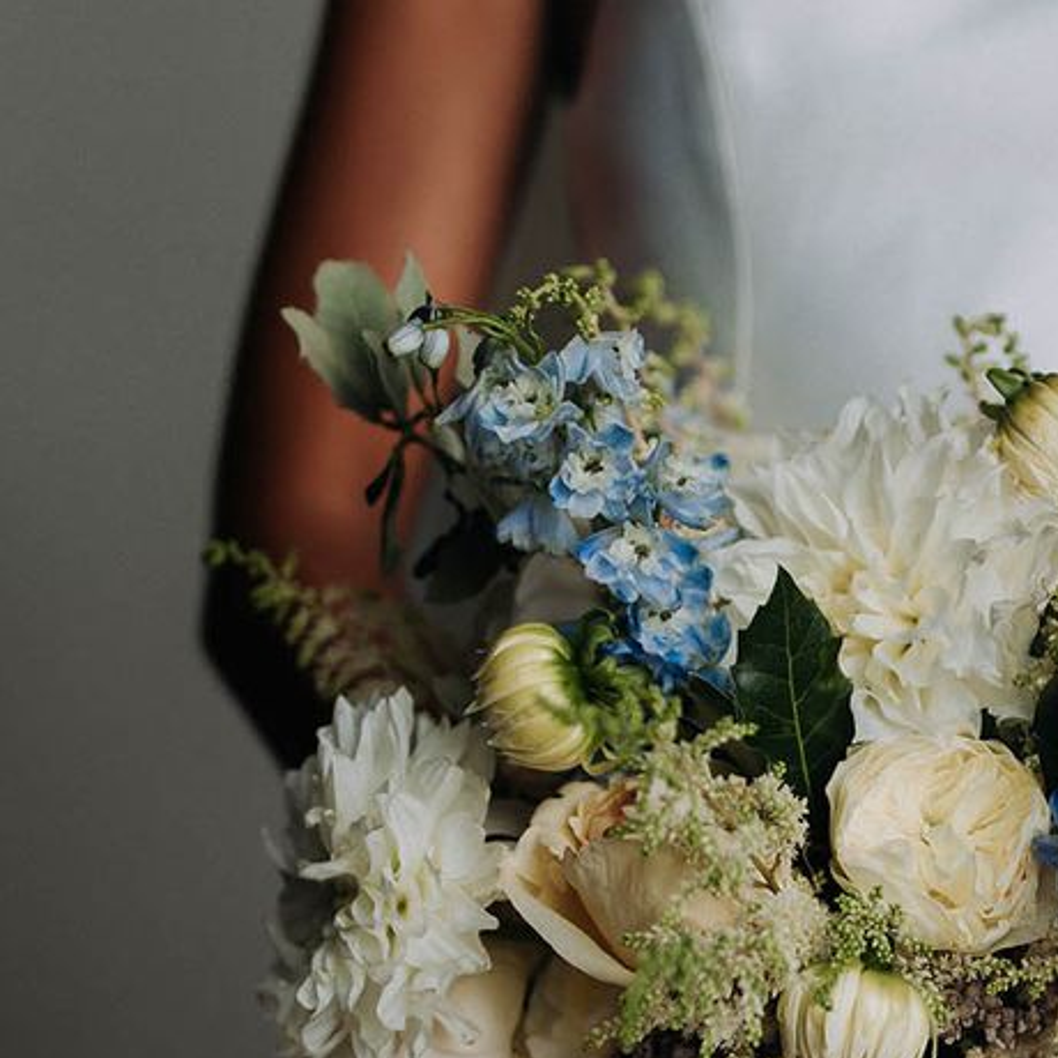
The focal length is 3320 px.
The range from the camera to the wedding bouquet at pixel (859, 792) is 85.4 cm.
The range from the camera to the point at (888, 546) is 87.8 cm.
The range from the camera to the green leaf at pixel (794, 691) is 87.4 cm.
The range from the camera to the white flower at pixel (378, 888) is 88.0 cm.
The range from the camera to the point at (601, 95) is 122.0 cm.
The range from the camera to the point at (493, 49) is 122.9 cm.
